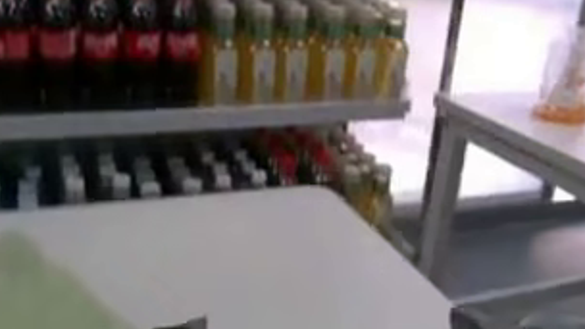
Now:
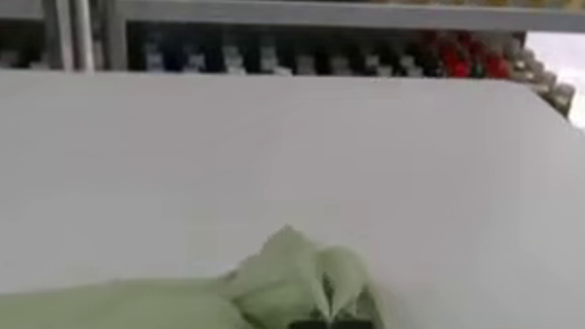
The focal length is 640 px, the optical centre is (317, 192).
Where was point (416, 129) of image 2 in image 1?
[238, 245]
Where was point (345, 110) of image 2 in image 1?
[174, 233]
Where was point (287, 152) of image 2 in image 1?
[122, 283]
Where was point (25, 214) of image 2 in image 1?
out of view
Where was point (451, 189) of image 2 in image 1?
[268, 299]
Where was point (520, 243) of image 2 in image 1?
out of view
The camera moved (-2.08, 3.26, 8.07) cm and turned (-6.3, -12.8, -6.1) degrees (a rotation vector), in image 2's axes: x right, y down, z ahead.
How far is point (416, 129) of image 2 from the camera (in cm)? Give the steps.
Match in image 1: (238, 245)
Lens distortion: small
Corrected for the turn = (238, 245) rotated by (6.3, 12.8, 6.1) degrees = (380, 173)
Parallax in y = 173 - 129 = 44 px
Pixels from centre = 173 - 192 = -19 px
Depth = (focal length * move down - pixels from centre * move ahead) / parallax = (640 * 3.26 - (-19) * 8.07) / 44 = (2086.4 - (-153.33)) / 44 = 2239.73 / 44 = 50.9 cm
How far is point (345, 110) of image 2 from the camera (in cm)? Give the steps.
Match in image 1: (174, 233)
Lens distortion: small
Corrected for the turn = (174, 233) rotated by (6.3, 12.8, 6.1) degrees = (319, 155)
Parallax in y = 155 - 110 = 45 px
Pixels from centre = 155 - 192 = -37 px
Depth = (focal length * move down - pixels from centre * move ahead) / parallax = (640 * 3.26 - (-37) * 8.07) / 45 = (2086.4 - (-298.59)) / 45 = 2384.99 / 45 = 53.0 cm
